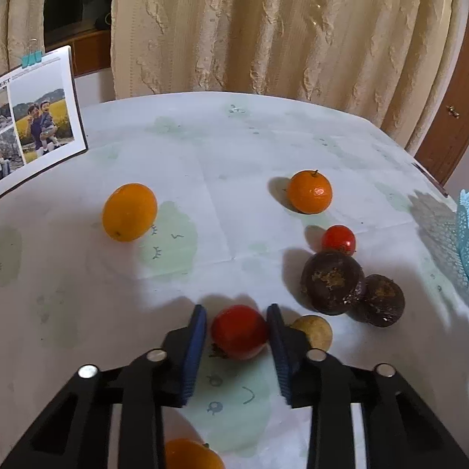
### Sweeping across the picture rightward, which of the red tomato at (239, 331) or the small tan fruit at (313, 331) gets touched first? Answer in JSON.
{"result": "the red tomato"}

### If the camera panned right, would the smaller tomato at (338, 240)'s distance from the centre of the view grow? Answer in JSON.
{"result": "no"}

### Suppose the smaller tomato at (338, 240) were placed in the red tomato at (239, 331)'s spot. Would it appear smaller in the camera image than it does now? Answer in JSON.
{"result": "no"}

### Scanning the photo from the right edge inward, does the smaller tomato at (338, 240) show up earlier than the red tomato at (239, 331)? Answer in JSON.
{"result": "yes"}

### In pixel coordinates where y counts downward from the top row, which of the red tomato at (239, 331) or the smaller tomato at (338, 240) has the smaller y value? Answer in JSON.
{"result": "the smaller tomato"}

